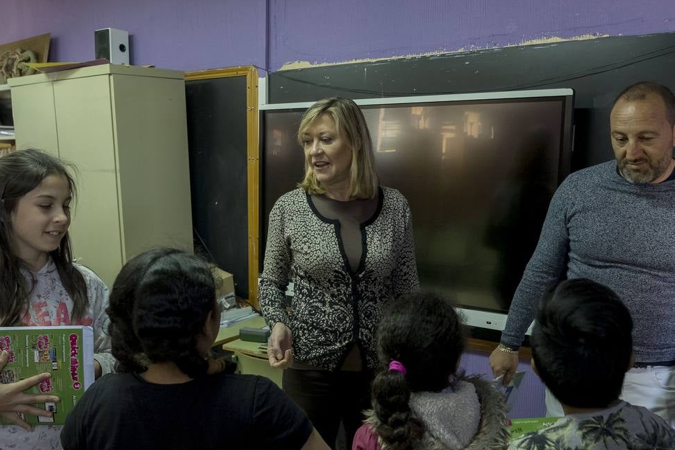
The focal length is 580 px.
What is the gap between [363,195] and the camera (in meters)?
1.78

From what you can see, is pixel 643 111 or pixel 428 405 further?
pixel 643 111

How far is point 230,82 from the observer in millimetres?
3328

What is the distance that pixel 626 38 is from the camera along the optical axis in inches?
85.1

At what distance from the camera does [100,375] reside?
149 cm

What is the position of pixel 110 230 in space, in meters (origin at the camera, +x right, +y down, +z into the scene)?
(-1.29, 0.03, 3.29)

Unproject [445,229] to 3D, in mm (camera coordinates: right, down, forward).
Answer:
(468, 20, 2523)

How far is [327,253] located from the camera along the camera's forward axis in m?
1.72

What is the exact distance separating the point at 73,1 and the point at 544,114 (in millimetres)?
3576

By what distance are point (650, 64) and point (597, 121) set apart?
0.25m

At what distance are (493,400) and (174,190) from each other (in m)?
2.73

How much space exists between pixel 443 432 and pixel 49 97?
3328 mm

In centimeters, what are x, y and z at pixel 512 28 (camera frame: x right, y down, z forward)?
(71, -80, 242)

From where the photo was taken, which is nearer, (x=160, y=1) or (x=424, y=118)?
(x=424, y=118)

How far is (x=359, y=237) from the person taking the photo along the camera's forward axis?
5.75 ft

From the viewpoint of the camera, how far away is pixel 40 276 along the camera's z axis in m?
1.44

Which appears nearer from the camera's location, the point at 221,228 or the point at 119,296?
the point at 119,296

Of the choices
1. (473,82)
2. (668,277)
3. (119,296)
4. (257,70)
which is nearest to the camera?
(119,296)

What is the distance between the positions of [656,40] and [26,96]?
347 centimetres

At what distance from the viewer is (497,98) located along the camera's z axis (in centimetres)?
233

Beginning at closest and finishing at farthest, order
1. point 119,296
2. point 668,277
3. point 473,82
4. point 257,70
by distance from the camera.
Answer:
1. point 119,296
2. point 668,277
3. point 473,82
4. point 257,70

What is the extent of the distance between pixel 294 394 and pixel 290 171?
1422 millimetres

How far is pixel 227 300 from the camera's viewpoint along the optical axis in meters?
3.28
